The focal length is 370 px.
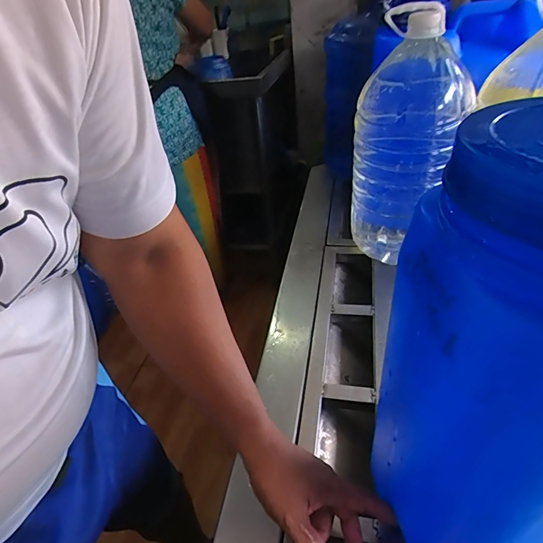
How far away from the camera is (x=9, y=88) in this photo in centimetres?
17.5

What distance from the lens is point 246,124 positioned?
55.37 inches

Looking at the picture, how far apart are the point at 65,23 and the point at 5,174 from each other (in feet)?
0.265

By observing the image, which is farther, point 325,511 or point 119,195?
point 325,511

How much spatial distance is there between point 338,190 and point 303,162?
2.792 ft

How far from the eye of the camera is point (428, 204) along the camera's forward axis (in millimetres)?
210

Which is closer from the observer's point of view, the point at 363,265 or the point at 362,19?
the point at 363,265

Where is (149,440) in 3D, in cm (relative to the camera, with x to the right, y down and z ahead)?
(-21.1, 29.3, 65.1)

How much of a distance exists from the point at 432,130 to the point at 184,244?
0.471m

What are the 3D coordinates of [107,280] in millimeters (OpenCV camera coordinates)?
(-153, 8, 350)

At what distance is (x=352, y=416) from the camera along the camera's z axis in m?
0.611

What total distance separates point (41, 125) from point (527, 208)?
22.6 cm

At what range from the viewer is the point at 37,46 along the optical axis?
181 millimetres

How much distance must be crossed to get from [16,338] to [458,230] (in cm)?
28.8

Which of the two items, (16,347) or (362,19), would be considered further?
(362,19)

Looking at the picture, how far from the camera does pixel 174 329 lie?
35.4cm

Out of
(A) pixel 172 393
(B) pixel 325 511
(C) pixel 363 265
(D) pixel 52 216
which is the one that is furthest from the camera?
(A) pixel 172 393

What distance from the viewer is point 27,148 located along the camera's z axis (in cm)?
19.2

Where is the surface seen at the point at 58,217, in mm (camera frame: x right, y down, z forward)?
(-137, -35, 240)

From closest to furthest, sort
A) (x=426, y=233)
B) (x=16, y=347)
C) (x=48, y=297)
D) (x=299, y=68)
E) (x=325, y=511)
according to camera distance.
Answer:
(x=426, y=233) → (x=16, y=347) → (x=48, y=297) → (x=325, y=511) → (x=299, y=68)

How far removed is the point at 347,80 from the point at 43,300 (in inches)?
39.81

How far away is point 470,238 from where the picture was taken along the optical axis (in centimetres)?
16.3

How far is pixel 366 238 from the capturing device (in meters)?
0.808
